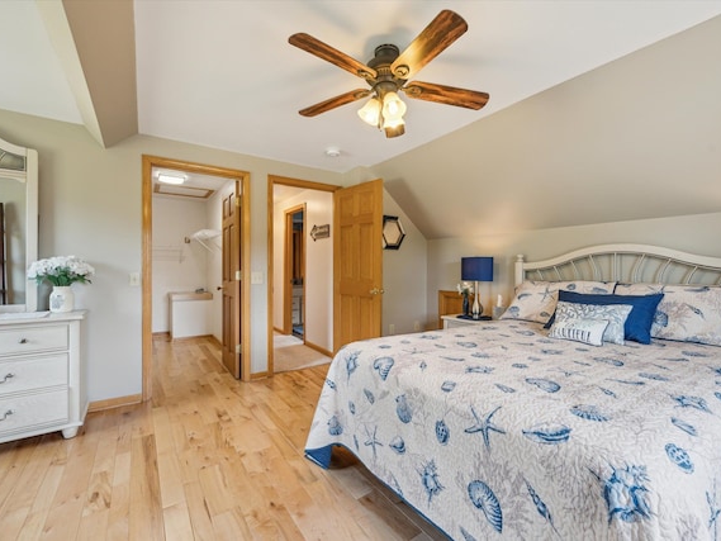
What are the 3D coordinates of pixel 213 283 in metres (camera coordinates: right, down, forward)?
(-2.48, 0.22, 5.74)

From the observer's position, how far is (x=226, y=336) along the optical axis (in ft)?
13.2

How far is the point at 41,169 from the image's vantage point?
264 centimetres

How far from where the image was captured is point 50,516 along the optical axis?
1.64 meters

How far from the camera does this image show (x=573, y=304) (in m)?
2.34

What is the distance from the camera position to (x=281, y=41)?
176 centimetres

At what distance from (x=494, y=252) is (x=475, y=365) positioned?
2523mm

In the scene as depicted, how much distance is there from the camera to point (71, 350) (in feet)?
7.77

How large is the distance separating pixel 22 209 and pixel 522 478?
350 centimetres

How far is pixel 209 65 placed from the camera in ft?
6.50

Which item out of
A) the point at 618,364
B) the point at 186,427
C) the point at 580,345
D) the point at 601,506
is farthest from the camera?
the point at 186,427

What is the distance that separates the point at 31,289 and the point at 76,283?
0.27 meters

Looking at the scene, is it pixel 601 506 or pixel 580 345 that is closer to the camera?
pixel 601 506

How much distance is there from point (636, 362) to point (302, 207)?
14.6 ft

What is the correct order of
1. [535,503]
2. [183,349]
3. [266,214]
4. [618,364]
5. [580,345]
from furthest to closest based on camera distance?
[183,349] → [266,214] → [580,345] → [618,364] → [535,503]

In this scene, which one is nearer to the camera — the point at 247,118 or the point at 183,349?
the point at 247,118

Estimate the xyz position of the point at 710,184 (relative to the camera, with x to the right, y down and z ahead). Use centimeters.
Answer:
(238, -59, 220)

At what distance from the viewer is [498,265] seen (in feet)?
12.3

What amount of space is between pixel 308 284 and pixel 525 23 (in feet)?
13.6

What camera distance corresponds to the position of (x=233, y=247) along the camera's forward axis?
376 cm

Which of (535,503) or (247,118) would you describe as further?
(247,118)

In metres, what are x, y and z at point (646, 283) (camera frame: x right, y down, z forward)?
(2.27, 0.10, 2.57)

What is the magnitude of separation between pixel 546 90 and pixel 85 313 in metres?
3.67
